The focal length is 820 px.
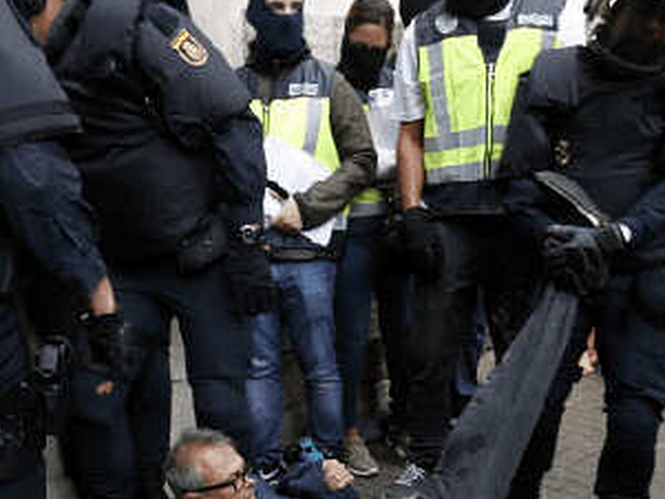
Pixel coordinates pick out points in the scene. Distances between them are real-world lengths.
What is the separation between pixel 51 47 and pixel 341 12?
2834mm

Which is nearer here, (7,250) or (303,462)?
(7,250)

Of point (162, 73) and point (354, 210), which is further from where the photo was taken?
point (354, 210)

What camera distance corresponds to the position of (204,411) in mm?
3042

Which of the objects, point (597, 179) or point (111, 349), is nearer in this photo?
point (111, 349)

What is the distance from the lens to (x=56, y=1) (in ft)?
9.15

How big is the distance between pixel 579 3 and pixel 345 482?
5.43 meters

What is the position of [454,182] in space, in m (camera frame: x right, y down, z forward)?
(0.50, -0.27, 3.43)

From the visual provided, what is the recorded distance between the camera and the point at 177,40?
2735 mm

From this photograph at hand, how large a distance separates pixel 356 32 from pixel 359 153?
0.73 metres

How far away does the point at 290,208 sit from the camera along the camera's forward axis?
143 inches

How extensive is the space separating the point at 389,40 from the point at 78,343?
247 centimetres

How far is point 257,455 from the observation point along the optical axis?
3.40 metres

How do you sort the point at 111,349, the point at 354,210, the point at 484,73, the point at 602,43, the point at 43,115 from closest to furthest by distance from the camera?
the point at 43,115, the point at 111,349, the point at 602,43, the point at 484,73, the point at 354,210

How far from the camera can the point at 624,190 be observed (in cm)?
287

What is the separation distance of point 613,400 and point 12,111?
218 centimetres

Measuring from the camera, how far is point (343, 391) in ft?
13.3

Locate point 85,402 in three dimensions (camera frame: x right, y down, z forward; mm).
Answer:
(-866, 539, 2842)

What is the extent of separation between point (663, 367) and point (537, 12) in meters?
1.48

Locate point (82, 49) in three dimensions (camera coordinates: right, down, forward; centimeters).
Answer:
(-78, -62, 268)

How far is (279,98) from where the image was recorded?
3742 mm

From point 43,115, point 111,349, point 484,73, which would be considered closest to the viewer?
point 43,115

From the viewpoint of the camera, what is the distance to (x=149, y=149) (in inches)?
112
